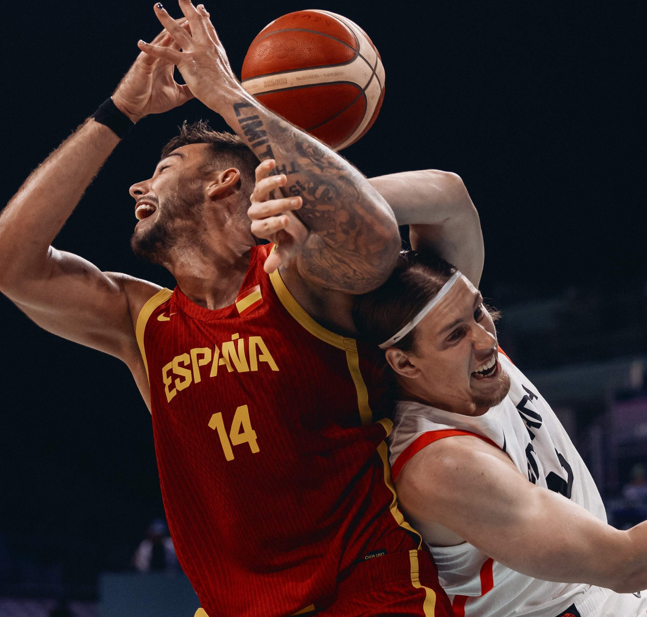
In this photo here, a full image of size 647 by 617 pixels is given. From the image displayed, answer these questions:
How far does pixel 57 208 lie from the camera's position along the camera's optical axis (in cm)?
212

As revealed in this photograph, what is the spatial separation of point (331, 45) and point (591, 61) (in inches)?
380

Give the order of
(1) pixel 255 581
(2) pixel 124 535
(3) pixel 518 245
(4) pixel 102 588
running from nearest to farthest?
(1) pixel 255 581
(4) pixel 102 588
(2) pixel 124 535
(3) pixel 518 245

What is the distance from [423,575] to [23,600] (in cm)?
743

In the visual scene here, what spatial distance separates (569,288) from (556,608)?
16.1 metres

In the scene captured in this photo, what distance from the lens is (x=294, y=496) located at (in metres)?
1.96

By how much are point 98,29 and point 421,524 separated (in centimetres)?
692

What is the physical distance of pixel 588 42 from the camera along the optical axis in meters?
10.2

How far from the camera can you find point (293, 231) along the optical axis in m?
1.66

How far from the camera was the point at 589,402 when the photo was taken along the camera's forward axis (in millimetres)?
16323

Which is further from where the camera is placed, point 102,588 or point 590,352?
point 590,352

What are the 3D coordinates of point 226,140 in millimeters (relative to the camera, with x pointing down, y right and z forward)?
(-535, -308, 2379)

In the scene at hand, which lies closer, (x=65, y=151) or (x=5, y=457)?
(x=65, y=151)

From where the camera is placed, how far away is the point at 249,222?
2.27 meters

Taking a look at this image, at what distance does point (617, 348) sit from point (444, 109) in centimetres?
810

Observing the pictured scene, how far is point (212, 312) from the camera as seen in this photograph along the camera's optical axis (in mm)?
2152

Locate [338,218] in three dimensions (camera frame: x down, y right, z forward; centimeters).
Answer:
(-20, 3, 169)

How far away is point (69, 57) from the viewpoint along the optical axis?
7.80m

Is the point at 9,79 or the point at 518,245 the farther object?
the point at 518,245

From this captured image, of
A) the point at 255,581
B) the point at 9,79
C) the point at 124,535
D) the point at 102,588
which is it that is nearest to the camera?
the point at 255,581

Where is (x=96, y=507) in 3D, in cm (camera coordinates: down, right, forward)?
(349, -396, 1319)

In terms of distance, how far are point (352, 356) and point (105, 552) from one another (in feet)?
32.8

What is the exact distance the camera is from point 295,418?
196cm
